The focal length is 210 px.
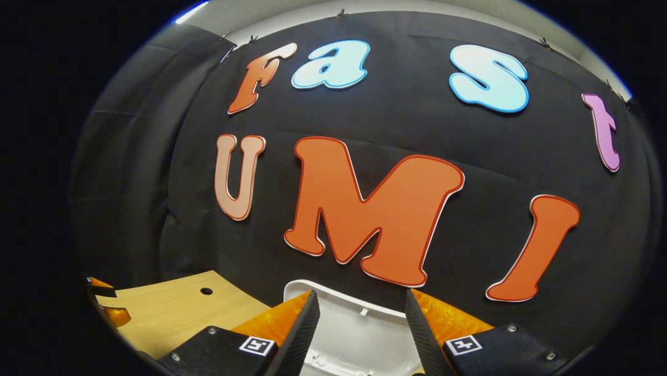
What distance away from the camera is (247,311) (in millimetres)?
538

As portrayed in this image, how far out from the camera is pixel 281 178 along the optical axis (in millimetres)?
452

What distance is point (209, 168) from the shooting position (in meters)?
0.567

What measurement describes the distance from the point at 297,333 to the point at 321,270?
362 mm

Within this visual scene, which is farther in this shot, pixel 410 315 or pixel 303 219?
pixel 303 219

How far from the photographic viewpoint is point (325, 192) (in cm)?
39.0

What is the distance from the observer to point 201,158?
54.9 centimetres

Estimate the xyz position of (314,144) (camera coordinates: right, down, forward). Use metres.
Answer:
(-0.040, -0.101, 0.405)

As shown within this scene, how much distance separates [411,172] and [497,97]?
10.17 inches

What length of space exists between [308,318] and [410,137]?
0.335 m

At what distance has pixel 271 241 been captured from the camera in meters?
0.486

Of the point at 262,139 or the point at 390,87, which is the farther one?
the point at 262,139

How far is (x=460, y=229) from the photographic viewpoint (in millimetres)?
288

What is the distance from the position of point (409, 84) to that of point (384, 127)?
0.125 meters

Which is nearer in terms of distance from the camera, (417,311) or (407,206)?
(417,311)

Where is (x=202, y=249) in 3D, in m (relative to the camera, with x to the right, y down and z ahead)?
(-0.558, 0.265, 0.670)

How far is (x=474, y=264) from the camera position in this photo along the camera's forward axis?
0.275m

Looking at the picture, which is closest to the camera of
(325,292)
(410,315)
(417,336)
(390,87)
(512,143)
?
(417,336)

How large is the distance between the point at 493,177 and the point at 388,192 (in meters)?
0.192

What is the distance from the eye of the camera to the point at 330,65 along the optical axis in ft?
1.362

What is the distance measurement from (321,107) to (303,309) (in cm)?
42.2

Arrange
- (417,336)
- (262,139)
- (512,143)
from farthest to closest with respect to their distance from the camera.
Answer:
(262,139), (512,143), (417,336)

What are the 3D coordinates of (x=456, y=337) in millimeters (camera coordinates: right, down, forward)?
(56, 81, 56)
